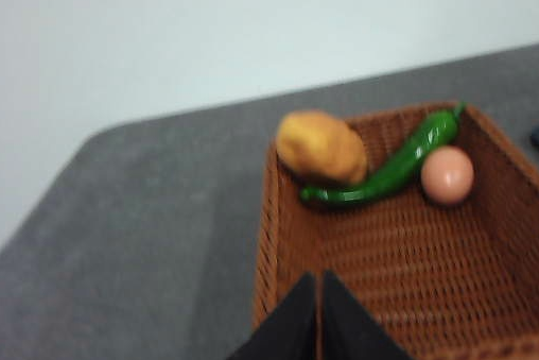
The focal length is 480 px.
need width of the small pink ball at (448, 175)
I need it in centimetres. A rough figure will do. Around 4 centimetres.
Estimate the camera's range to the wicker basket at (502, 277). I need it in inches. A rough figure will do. Around 13 inches.
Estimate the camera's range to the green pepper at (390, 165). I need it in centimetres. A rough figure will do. Around 42 centimetres.
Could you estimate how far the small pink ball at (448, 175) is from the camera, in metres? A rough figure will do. Around 0.38 metres.
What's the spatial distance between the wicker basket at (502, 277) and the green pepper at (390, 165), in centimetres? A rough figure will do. Around 14 centimetres.
